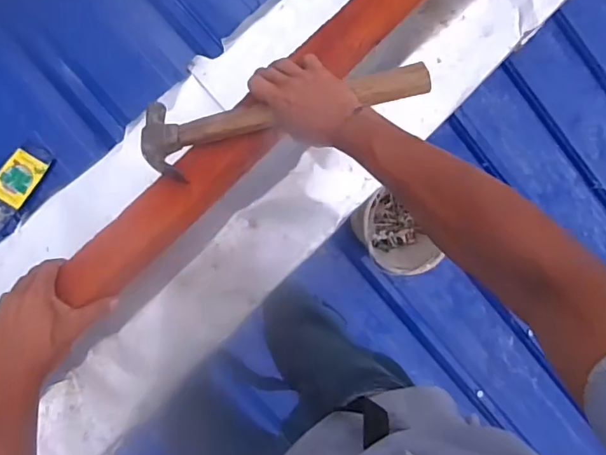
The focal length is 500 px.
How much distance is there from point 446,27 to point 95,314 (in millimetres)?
598

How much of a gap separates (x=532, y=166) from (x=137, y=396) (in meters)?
1.398

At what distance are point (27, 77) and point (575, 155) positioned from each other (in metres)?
1.571

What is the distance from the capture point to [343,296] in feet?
4.810

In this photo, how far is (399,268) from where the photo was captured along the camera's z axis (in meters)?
1.377

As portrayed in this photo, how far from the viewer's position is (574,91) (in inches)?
63.74

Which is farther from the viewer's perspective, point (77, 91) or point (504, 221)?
point (77, 91)

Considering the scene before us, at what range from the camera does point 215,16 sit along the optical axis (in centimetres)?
93.7

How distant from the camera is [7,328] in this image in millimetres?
507

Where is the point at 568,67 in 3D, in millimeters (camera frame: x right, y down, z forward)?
(831, -518, 1596)

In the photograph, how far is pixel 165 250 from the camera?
620mm

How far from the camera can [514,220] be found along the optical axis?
0.378 m

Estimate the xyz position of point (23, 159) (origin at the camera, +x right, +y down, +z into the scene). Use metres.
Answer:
(-0.523, -0.128, 0.870)

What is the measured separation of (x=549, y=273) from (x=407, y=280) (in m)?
1.207

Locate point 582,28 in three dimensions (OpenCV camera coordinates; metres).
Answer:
(0.864, -0.632, 1.562)

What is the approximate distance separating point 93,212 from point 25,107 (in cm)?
24.4

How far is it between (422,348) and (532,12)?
1.047m

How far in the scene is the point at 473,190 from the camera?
0.392 metres

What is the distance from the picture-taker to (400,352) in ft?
5.067
